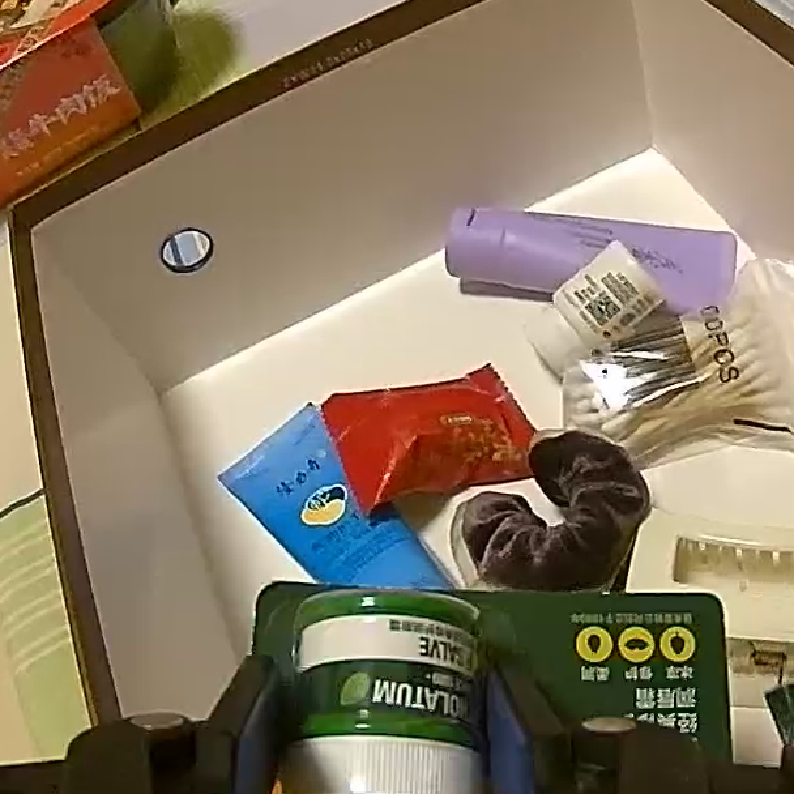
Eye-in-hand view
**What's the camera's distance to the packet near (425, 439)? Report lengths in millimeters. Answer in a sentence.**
The camera sees the packet near (425, 439) at a depth of 314 mm.

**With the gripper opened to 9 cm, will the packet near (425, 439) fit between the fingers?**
yes

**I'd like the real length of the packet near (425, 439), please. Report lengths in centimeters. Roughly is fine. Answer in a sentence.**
In the real world, the longest dimension of the packet near (425, 439) is about 7 cm.

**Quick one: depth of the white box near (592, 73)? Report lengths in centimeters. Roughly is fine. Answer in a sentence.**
The white box near (592, 73) lies at roughly 35 cm from the camera.

